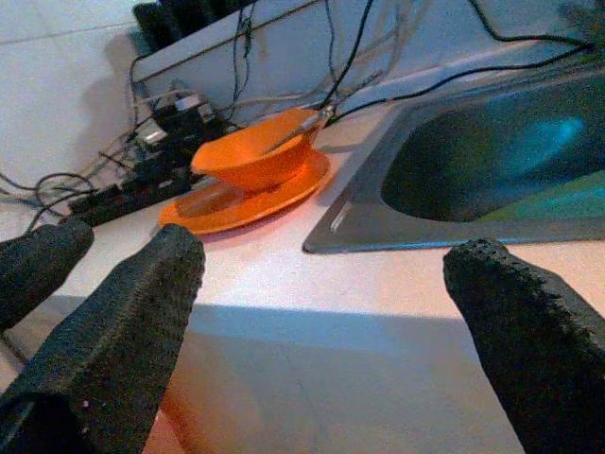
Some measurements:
**What distance is there between the spot at 64,213 and the spot at 18,271? Measure in centimetres.**
68.8 centimeters

**Tell me the distance from the viewpoint to the spot at 345,230. Measure in centimetres.**
33.0 centimeters

**How far off is the spot at 527,55 from whoever took this picture? Measure in centimetres.**
55.8 centimeters

**Please give distance of the spot at 414,267 from the spot at 207,162. Measure in centimetres.**
36.8 centimeters

**What's the camera's distance to the spot at 207,162? Measure in centimetres.**
53.3 centimeters

**Which of the two, the spot at 18,271 or the spot at 338,227, is further from the camera?**
the spot at 338,227

